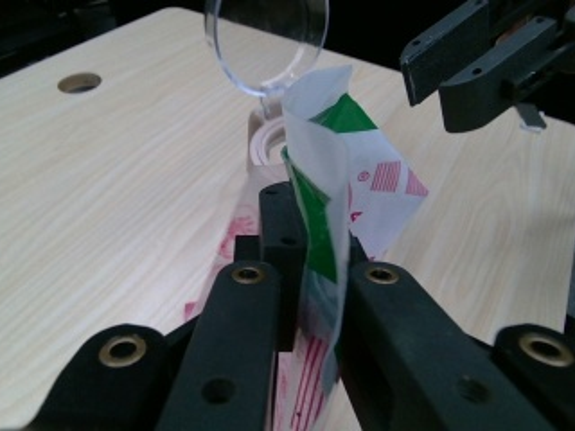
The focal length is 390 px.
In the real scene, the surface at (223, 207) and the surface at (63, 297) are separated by 13.5 centimeters, point to point.
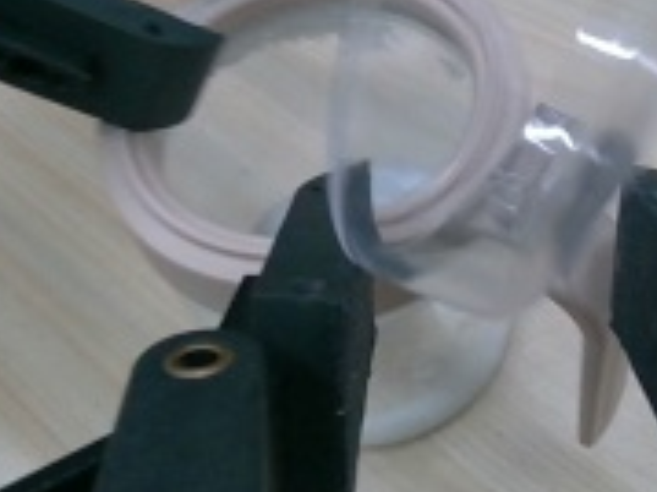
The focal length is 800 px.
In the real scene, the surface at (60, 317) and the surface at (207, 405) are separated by 18.8 centimeters, point to point.
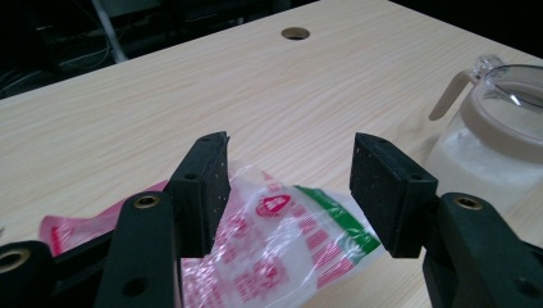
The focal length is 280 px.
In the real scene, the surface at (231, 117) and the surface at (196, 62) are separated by 14.0 centimeters, point to point.
